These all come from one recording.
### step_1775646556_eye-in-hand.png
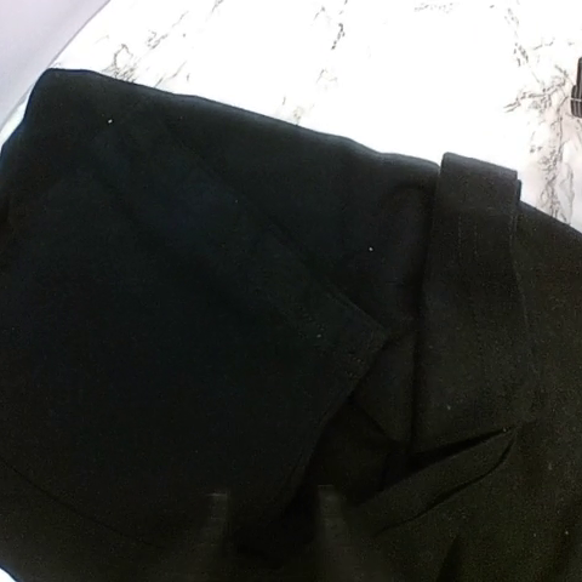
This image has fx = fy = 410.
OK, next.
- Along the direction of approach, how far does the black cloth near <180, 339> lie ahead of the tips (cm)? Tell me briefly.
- Still 9.1 centimeters.
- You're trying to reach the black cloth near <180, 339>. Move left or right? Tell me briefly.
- Going by the photo, left.
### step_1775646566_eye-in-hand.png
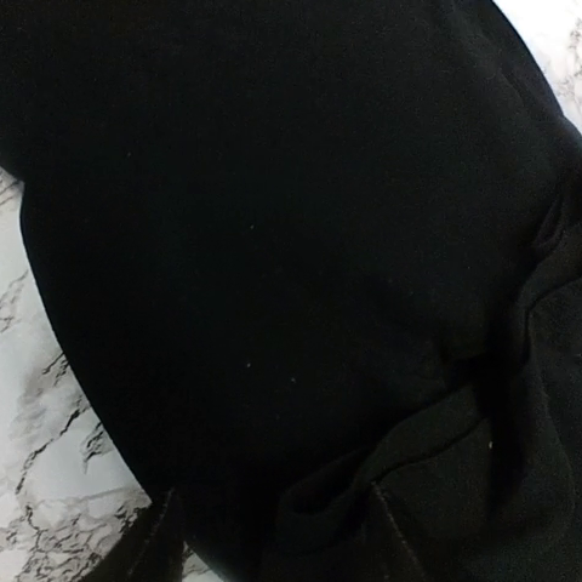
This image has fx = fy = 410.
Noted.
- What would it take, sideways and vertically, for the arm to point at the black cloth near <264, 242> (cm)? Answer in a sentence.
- The move is 0.3 centimeters left and 5.2 centimeters up.
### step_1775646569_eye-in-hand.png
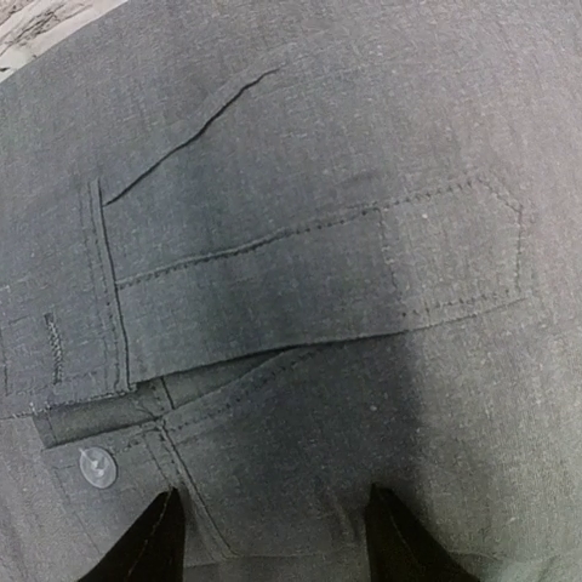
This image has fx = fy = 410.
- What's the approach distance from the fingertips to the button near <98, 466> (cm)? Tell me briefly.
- Approximately 1.8 centimeters.
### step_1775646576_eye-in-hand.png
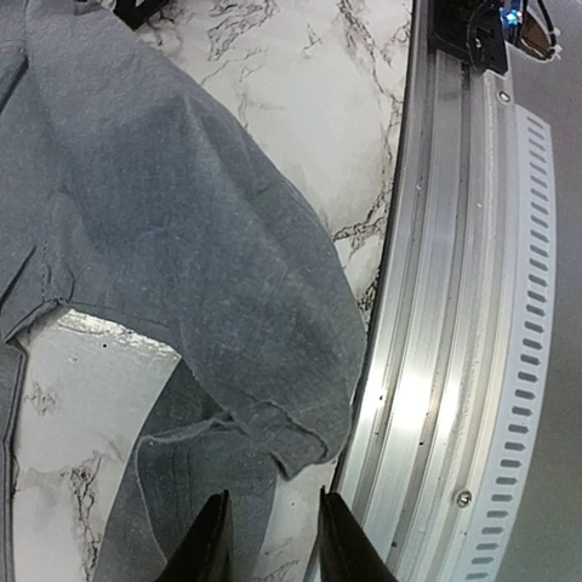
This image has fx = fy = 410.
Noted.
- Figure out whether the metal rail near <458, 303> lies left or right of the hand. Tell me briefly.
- Right, judging by the image.
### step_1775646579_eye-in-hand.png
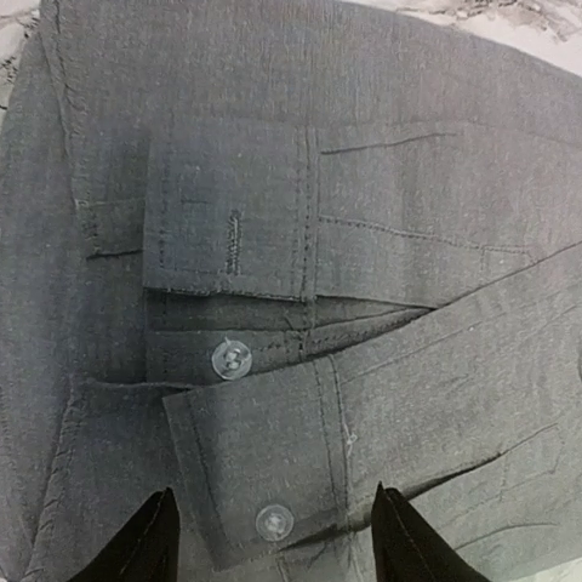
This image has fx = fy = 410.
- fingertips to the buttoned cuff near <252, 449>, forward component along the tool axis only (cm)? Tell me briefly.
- 2.6 centimeters ahead.
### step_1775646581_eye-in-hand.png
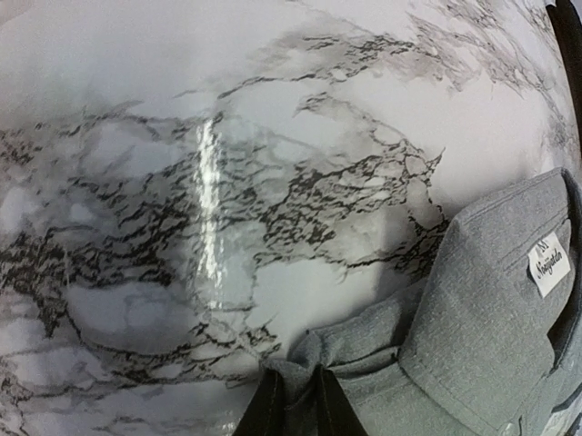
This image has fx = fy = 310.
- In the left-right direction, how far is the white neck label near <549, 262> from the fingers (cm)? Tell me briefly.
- Something like 12.3 centimeters right.
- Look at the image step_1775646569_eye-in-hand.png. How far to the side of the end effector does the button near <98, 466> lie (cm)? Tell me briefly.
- Should be 5.5 centimeters left.
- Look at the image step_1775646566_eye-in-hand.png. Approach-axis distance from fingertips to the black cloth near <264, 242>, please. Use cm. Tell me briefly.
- Close to 5.5 centimeters.
